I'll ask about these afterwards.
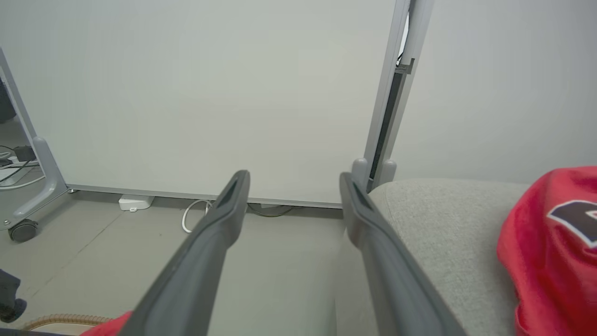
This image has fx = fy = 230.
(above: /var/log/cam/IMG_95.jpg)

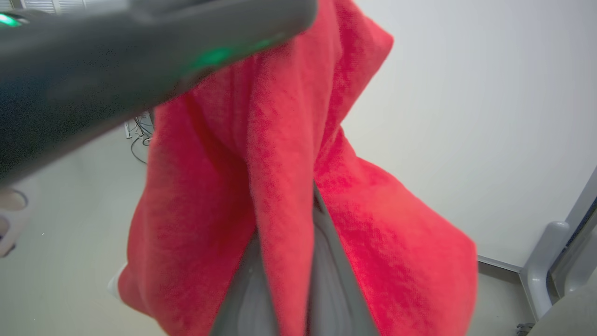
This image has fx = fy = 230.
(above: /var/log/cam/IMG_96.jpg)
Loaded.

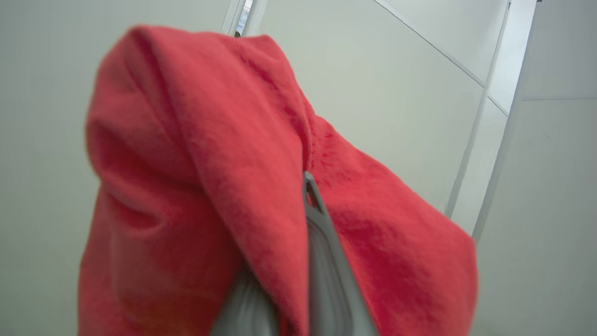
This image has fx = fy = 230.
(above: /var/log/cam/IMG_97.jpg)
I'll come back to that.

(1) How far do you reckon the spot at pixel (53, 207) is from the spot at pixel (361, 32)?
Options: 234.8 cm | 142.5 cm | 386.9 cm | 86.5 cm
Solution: 86.5 cm
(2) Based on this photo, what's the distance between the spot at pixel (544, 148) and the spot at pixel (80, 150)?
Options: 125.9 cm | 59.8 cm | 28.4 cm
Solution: 125.9 cm
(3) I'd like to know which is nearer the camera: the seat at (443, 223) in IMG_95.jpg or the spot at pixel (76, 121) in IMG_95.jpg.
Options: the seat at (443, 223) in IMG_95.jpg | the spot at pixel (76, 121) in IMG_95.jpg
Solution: the seat at (443, 223) in IMG_95.jpg
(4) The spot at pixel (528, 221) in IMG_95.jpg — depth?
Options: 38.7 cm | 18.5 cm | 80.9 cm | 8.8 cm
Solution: 18.5 cm
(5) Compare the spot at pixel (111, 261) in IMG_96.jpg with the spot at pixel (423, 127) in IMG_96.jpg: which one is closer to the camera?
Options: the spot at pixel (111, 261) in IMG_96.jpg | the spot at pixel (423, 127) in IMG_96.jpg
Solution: the spot at pixel (423, 127) in IMG_96.jpg
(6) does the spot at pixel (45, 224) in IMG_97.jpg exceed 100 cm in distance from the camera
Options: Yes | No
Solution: No
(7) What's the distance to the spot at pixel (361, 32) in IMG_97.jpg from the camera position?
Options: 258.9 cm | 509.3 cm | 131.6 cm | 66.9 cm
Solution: 66.9 cm
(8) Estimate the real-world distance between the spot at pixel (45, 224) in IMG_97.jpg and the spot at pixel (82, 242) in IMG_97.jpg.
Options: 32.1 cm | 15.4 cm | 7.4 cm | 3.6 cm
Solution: 7.4 cm
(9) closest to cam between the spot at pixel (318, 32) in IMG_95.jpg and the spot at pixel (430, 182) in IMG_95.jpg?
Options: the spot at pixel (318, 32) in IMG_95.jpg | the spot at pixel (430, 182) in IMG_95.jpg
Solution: the spot at pixel (430, 182) in IMG_95.jpg
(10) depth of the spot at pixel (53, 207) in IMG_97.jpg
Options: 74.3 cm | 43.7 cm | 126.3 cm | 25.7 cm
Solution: 43.7 cm
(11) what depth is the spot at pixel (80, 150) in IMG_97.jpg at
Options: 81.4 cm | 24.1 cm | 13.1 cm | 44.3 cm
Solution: 44.3 cm
